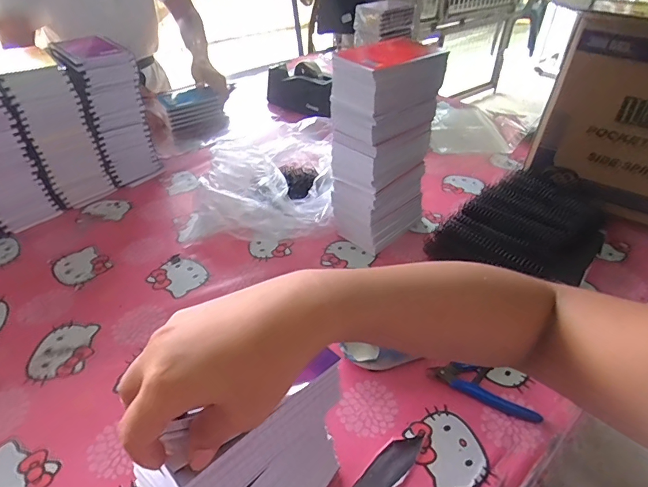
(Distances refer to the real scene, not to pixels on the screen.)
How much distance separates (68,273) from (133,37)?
0.856m

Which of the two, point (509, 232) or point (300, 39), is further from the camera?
point (300, 39)

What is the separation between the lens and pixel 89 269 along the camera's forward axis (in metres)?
0.638

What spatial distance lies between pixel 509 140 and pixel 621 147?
37.2 cm

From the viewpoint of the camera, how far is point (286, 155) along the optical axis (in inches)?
32.68

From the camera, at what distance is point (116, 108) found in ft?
2.449

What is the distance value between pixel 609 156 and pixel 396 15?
645 millimetres

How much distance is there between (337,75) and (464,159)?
48.6cm

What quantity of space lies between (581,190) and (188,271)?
0.676 m

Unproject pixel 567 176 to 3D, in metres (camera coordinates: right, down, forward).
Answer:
(0.430, -0.118, 0.749)

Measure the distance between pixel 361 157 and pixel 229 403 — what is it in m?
0.434

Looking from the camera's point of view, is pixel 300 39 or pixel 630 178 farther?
pixel 300 39

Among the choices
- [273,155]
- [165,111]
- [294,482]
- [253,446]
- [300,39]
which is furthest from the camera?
[300,39]

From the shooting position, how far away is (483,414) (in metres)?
0.464

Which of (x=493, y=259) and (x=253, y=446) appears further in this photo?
(x=493, y=259)

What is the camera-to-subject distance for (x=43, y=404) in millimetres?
467

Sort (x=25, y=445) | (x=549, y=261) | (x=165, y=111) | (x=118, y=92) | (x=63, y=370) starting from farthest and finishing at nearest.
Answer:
1. (x=165, y=111)
2. (x=118, y=92)
3. (x=549, y=261)
4. (x=63, y=370)
5. (x=25, y=445)

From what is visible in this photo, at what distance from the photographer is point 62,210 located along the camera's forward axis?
2.464 ft

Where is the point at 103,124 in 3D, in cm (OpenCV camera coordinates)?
(-38.9, -20.9, 74.6)

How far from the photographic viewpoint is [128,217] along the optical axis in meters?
0.746

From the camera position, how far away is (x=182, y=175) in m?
0.852

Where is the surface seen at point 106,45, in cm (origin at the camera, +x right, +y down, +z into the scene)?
(-37.4, -34.1, 73.0)

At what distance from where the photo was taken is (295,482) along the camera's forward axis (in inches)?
15.36
